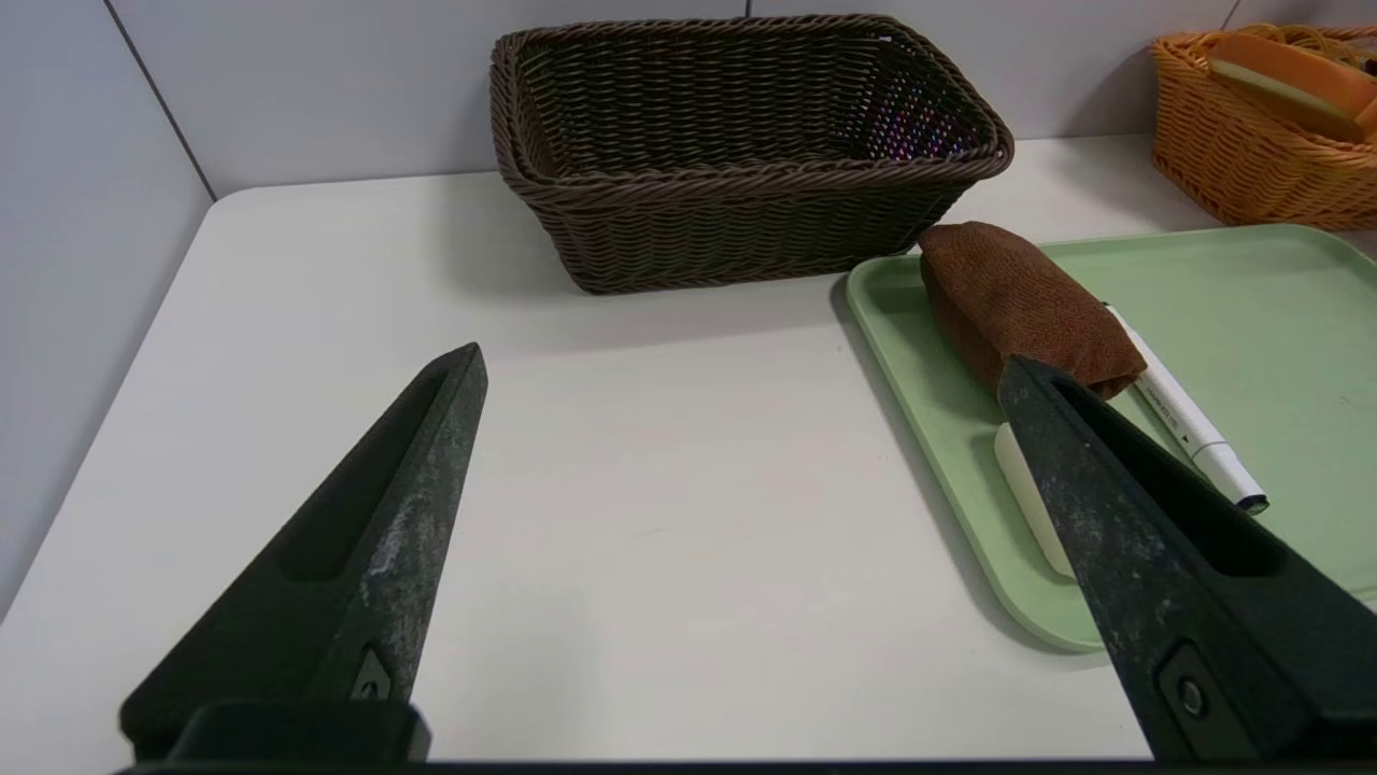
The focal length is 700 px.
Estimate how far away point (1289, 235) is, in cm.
50.6
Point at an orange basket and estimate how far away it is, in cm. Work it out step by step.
Location: (1264, 173)
Opposite edges: (1159, 83), (1362, 228)
Size in the image = sqrt((1362 - 1159)^2 + (228 - 83)^2) = 249 px
Physical size ≈ 18.4 cm
Distance from the camera = focal length * physical size / size in the image = 700 * 18.4 / 249 = 51.7 cm
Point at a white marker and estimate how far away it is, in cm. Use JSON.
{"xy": [1197, 434], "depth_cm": 36.2}
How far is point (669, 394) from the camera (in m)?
0.393
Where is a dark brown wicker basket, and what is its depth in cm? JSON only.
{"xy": [734, 149], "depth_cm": 54.2}
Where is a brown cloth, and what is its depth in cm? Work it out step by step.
Location: (1011, 305)
Opposite edges: (920, 238), (1105, 397)
Size in the image = sqrt((1105 - 920)^2 + (397 - 238)^2) = 244 px
Physical size ≈ 13.4 cm
Distance from the camera = focal length * physical size / size in the image = 700 * 13.4 / 244 = 38.4 cm
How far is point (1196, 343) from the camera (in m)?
0.431
